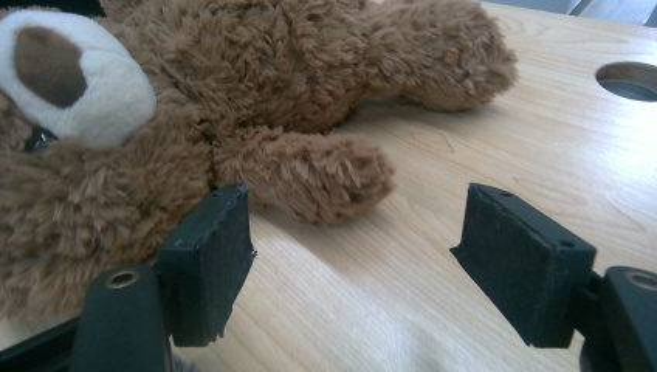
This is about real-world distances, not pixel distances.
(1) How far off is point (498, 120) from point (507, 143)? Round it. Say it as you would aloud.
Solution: two centimetres
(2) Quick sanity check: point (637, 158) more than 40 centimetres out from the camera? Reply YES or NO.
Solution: NO
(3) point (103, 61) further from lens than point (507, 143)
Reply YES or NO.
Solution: NO
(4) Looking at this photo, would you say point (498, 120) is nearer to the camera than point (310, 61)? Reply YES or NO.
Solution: NO
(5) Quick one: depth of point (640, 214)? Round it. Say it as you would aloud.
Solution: seventeen centimetres
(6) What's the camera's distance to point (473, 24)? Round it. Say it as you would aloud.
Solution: twenty centimetres
